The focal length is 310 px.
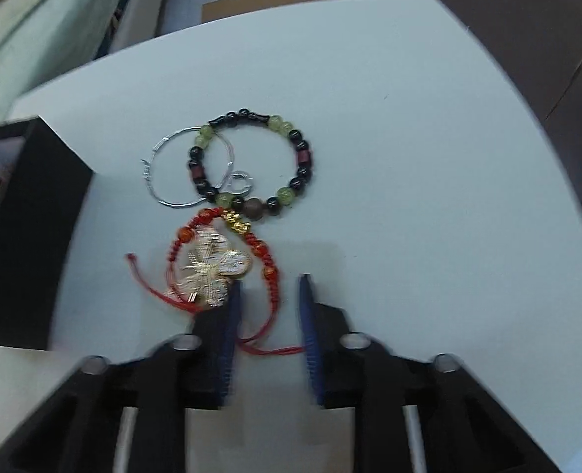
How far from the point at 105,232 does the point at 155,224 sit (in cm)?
3.4

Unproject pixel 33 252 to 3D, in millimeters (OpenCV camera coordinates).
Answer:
(-130, 12, 114)

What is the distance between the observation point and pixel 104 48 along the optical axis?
457 mm

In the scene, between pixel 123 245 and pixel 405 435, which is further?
pixel 123 245

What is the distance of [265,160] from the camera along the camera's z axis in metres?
0.157

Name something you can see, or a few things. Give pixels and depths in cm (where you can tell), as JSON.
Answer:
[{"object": "box", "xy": [34, 238], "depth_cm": 11.4}, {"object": "silver hoop", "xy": [167, 168]}, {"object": "gold flower charm", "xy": [212, 272], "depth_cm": 13.7}, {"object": "red cord bracelet", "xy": [257, 243]}, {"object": "black-and-green bead bracelet", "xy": [301, 159]}]

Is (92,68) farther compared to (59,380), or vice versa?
(92,68)

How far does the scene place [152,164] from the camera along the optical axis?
0.529ft

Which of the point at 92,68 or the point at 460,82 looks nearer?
the point at 460,82

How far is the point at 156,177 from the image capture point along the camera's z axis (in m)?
0.158

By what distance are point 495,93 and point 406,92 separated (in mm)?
72

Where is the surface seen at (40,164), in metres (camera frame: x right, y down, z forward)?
(-0.126, -0.034, 0.111)

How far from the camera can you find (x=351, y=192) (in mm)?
147

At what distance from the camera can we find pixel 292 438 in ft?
0.368

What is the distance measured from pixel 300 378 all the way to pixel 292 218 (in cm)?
7.4

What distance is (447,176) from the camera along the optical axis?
0.145 m

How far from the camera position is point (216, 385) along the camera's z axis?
0.228 feet

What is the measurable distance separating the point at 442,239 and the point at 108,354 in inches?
6.93
